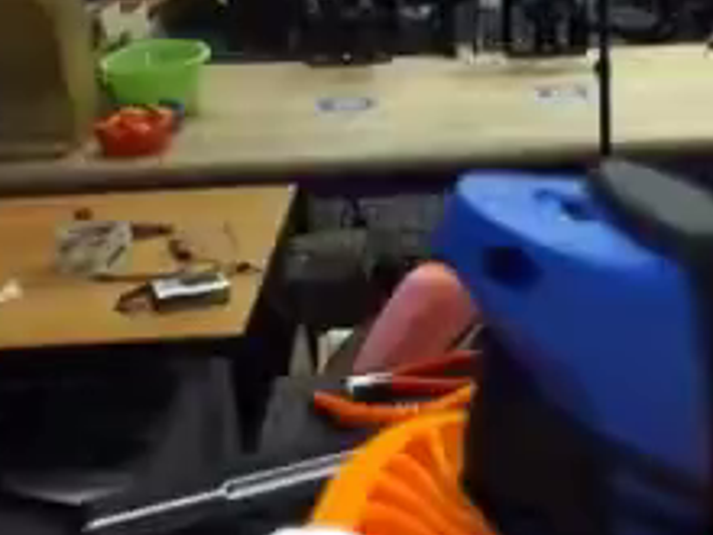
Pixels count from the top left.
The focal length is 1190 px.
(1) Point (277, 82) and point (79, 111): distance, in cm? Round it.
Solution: Close to 53 cm.
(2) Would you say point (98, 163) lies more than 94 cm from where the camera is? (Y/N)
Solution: Y.
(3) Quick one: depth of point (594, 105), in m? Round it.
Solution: 2.40 m or so.
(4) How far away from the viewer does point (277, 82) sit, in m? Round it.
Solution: That's 2.78 m.
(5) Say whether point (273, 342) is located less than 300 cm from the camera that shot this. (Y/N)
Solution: Y.
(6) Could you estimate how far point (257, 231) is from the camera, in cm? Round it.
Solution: Around 182 cm.
